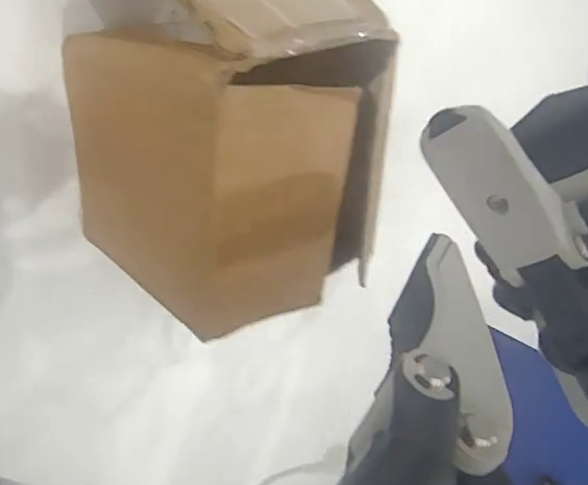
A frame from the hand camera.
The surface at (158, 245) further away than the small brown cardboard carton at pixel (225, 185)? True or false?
True.
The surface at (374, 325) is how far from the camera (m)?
0.455 m.
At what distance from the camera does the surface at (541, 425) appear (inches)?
26.4 in.
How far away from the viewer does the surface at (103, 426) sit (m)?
0.249 m.
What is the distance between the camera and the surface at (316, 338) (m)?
0.384 m.
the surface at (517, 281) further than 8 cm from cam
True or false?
True.
